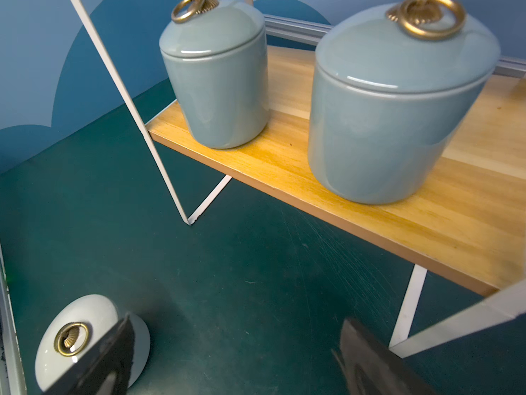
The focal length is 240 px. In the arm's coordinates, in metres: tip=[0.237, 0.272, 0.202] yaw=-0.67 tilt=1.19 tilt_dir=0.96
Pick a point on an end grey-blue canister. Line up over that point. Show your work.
End grey-blue canister: at (405, 64)
Going straight down, the gripper lands at: (259, 389)
Error right in the image ≈ 0.080 m
Error up in the image ≈ 0.080 m
Image right, in the arm's axes = (cos(yaw), sin(yaw)) = (cos(-0.67), sin(-0.67)) = (0.784, -0.621)
Image up, in the arm's axes = (-sin(yaw), cos(yaw)) = (0.621, 0.784)
Move = error right × image right + error up × image up = 0.080 × (0.784, -0.621) + 0.080 × (0.621, 0.784) = (0.112, 0.013) m
New position = tip + move = (0.237, 0.272) + (0.112, 0.013) = (0.349, 0.285) m
Length of the move = √(0.112² + 0.013²) = 0.113 m
Lined up before the move (within 0.02 m)? 0.113 ≥ 0.02, so no
